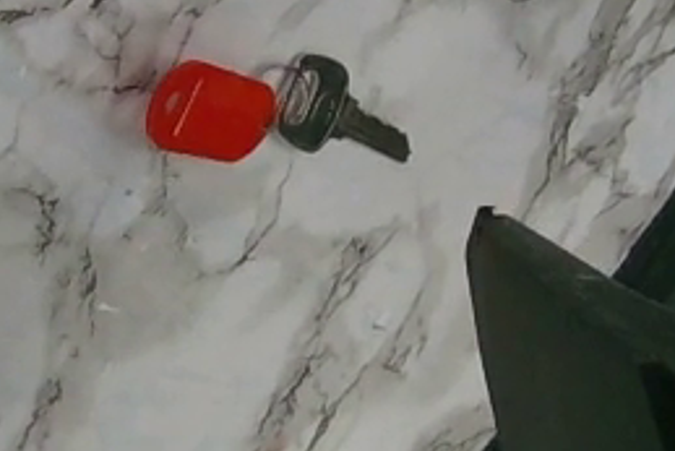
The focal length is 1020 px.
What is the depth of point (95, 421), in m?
0.268
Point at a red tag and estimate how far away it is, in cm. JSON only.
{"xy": [209, 113], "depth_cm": 23.6}
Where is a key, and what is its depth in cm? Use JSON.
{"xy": [319, 113], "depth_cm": 26.7}
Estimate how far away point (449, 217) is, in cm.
31.2
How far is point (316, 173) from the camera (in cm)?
27.9
